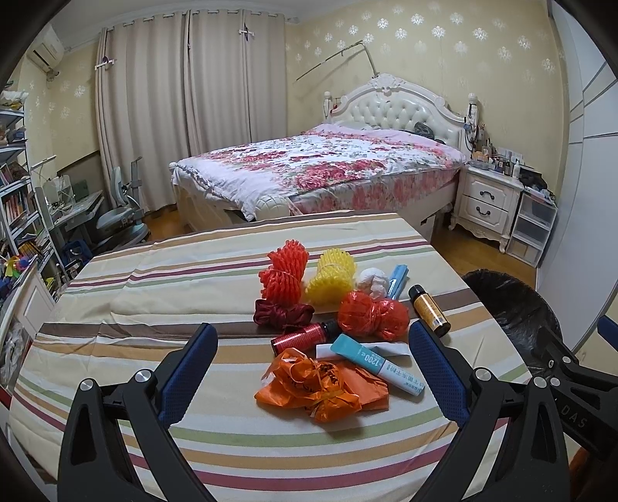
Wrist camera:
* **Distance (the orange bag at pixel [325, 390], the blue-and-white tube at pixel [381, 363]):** 6.1 cm
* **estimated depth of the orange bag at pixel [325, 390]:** 16.0 cm
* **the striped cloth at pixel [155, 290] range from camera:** 31.6 cm
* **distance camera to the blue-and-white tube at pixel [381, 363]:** 19.1 cm
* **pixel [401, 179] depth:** 99.3 cm
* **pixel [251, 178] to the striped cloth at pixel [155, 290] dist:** 51.4 cm
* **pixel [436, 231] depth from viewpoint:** 169.4 cm
